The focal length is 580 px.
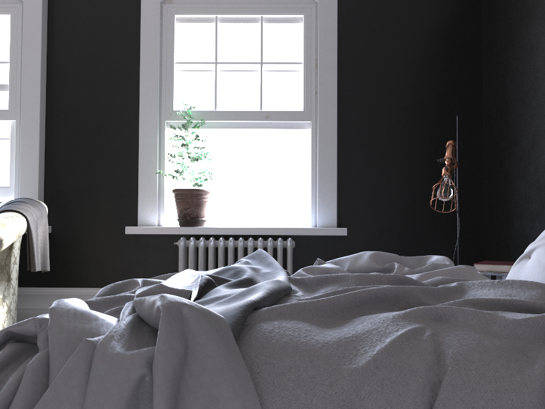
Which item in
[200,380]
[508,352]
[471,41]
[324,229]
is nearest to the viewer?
[200,380]

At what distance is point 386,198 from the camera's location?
5445 millimetres

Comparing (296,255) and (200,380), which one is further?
(296,255)

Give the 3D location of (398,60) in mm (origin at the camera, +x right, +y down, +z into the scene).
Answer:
(1202, -1370, 5490)

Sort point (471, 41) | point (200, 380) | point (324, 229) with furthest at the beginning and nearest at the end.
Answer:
1. point (471, 41)
2. point (324, 229)
3. point (200, 380)

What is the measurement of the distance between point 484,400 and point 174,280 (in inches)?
56.4

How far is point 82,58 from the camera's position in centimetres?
551

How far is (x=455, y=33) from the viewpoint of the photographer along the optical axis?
18.0 ft

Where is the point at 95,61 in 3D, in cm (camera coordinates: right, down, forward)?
(-170, -137, 551)

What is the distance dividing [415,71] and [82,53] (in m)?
3.19

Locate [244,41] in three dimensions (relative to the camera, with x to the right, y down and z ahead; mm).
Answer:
(-267, -1533, 5422)

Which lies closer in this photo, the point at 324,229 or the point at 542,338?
the point at 542,338

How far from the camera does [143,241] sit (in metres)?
5.45

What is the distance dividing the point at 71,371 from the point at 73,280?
4.45m

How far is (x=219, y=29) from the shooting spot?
214 inches

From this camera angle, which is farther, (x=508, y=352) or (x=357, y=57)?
(x=357, y=57)

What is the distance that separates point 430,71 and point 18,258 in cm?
401

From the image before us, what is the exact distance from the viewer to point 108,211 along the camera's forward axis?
5458mm

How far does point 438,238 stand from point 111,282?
3121 millimetres

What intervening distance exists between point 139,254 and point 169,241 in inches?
12.0

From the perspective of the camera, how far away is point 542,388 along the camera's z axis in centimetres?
131

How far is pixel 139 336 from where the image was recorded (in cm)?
139

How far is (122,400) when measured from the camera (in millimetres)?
1184
